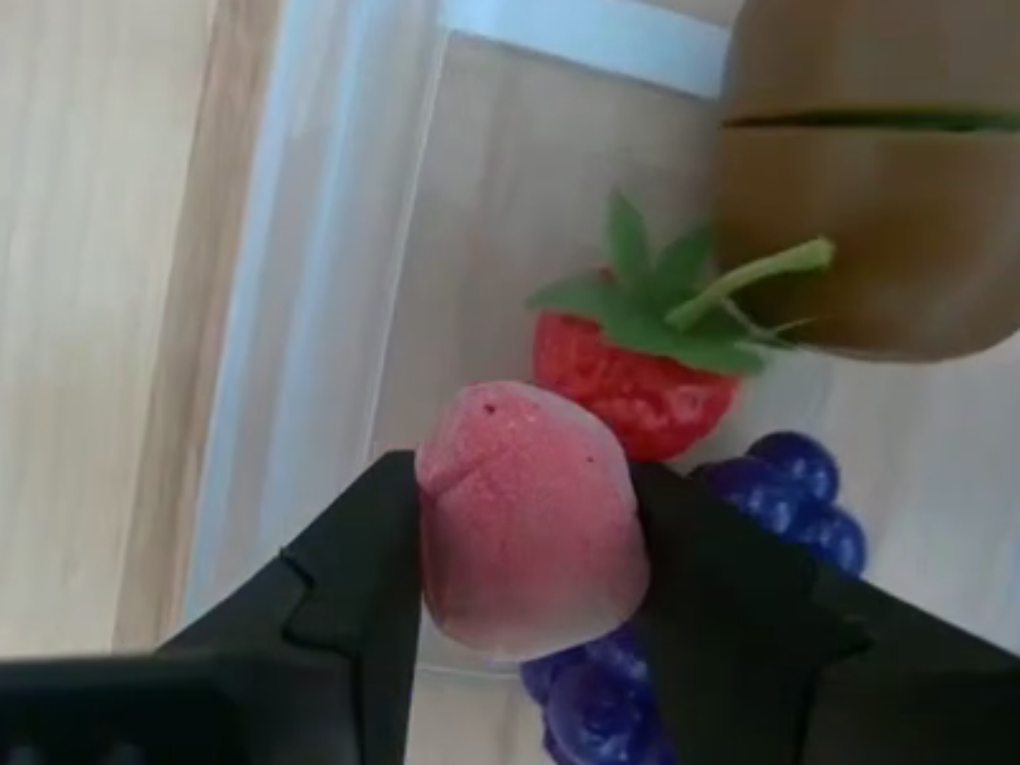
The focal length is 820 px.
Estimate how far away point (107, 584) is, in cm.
13.4
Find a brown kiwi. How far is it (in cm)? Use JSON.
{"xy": [922, 124], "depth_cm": 10.5}
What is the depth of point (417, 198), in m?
0.13
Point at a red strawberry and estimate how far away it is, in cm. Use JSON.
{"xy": [640, 377], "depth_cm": 11.3}
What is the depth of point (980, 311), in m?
0.11
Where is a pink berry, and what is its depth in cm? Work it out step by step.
Position in the image: (526, 523)
Edges: (511, 381), (546, 654)
Span in the image = √((546 − 511)² + (654 − 381)²) = 275 px
True span ≈ 3.1 cm
Distance = focal length × true span / span in the image = 820 × 3.1 / 275 = 9.2 cm
